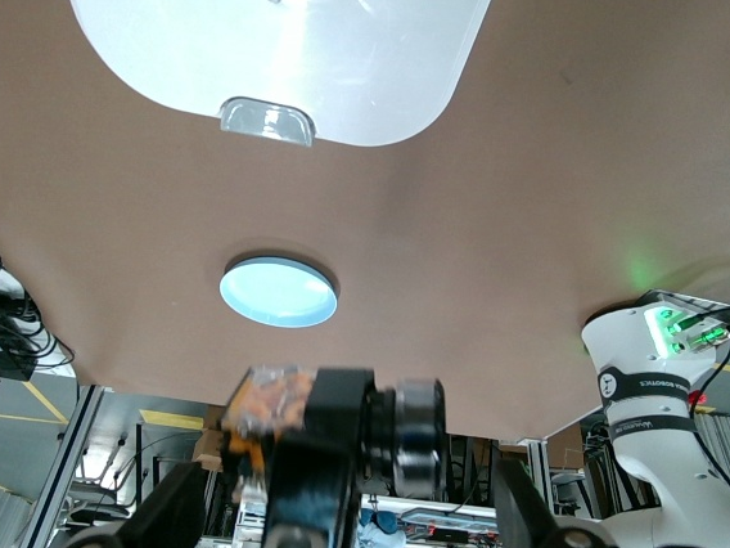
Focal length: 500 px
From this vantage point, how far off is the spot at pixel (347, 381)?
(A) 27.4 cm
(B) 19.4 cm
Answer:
(A) 27.4 cm
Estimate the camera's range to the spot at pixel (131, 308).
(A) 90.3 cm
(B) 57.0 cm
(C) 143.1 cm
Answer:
(A) 90.3 cm
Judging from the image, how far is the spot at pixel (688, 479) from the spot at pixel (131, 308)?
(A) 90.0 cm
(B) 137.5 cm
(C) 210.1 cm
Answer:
(A) 90.0 cm
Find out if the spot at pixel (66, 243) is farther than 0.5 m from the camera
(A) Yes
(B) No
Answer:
(A) Yes
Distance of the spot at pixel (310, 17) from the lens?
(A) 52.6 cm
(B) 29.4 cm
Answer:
(B) 29.4 cm
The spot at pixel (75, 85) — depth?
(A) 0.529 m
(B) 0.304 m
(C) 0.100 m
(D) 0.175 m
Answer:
(A) 0.529 m
